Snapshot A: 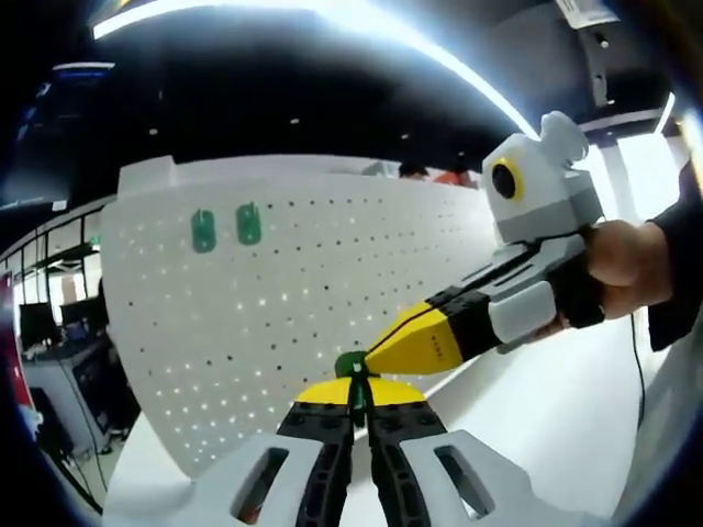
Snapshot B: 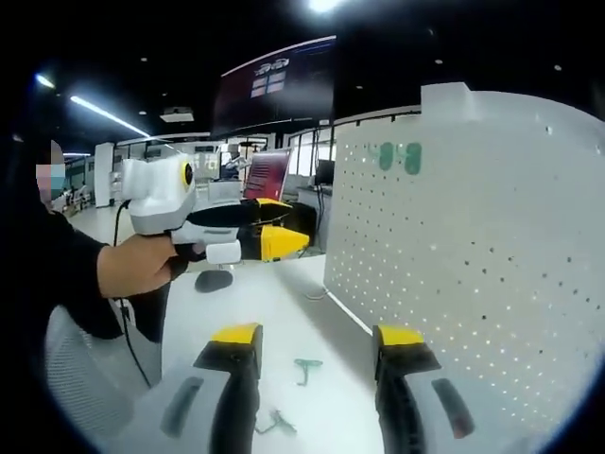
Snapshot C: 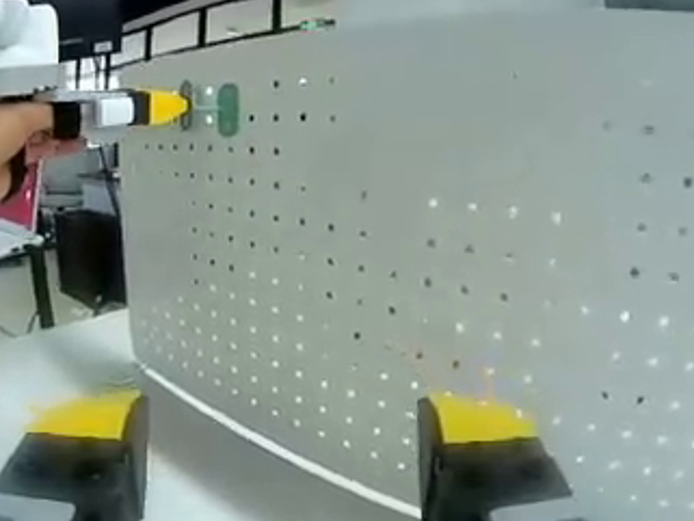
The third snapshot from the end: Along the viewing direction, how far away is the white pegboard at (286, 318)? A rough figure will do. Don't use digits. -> Twenty-five centimetres
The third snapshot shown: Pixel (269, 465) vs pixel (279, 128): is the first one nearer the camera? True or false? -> False
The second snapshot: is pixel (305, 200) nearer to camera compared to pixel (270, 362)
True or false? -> False
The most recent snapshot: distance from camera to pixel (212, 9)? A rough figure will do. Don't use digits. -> Four hundred four centimetres
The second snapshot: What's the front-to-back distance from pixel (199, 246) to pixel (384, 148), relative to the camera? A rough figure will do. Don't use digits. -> Twelve centimetres
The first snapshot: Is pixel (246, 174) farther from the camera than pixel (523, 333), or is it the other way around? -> Pixel (246, 174)
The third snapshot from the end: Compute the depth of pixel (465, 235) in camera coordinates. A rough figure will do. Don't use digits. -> Forty-three centimetres
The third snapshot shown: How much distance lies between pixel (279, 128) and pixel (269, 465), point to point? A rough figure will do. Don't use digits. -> Thirty centimetres
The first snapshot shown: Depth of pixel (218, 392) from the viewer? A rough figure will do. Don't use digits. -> Twenty centimetres
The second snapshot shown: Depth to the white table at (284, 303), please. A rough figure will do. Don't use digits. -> Forty-two centimetres
